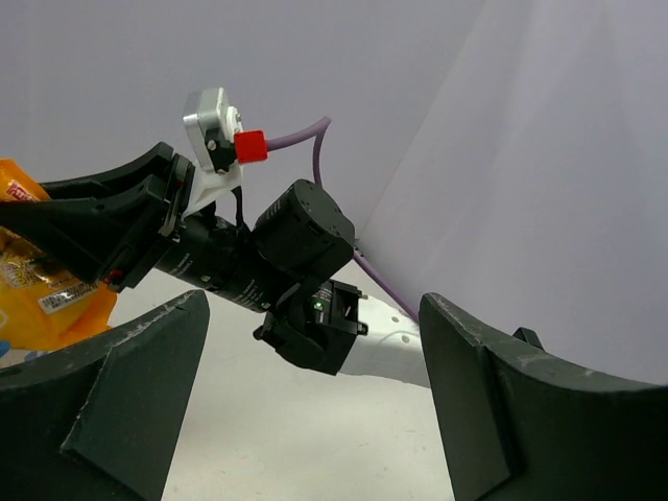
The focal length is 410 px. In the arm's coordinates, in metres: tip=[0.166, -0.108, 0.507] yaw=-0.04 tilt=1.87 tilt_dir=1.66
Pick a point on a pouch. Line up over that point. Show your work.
Pouch: at (31, 282)
Where the gripper would land: below the image
Offset right in the image ≈ -0.155 m
Offset up in the image ≈ 0.106 m
Image right, in the arm's axes = (cos(yaw), sin(yaw)) = (cos(-0.04), sin(-0.04)) = (0.999, -0.040)
Image up, in the arm's axes = (-sin(yaw), cos(yaw)) = (0.040, 0.999)
Move = offset right × image right + offset up × image up = -0.155 × (0.999, -0.040) + 0.106 × (0.040, 0.999) = (-0.151, 0.112) m
Target = tip + move = (0.166, -0.108) + (-0.151, 0.112) = (0.015, 0.004) m
Length of the move = √((-0.151)² + 0.112²) = 0.188 m
Lined up before moving (within 0.02 m)? 0.188 ≥ 0.02, so no
